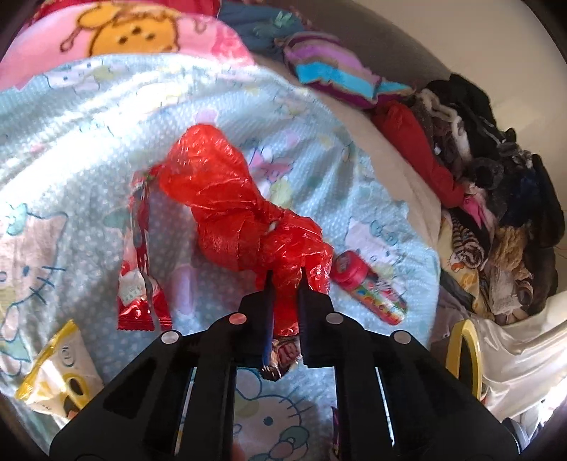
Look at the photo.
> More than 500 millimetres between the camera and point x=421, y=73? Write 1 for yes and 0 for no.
1
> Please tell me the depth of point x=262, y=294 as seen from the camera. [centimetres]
Somewhere near 9.4 centimetres.
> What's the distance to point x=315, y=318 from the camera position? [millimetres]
Somewhere near 79 millimetres.
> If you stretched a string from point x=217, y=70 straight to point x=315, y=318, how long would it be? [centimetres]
Around 37.0 centimetres.
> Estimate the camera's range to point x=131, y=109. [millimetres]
Roughly 157 millimetres.
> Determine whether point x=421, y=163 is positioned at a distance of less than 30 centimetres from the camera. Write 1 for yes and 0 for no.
0
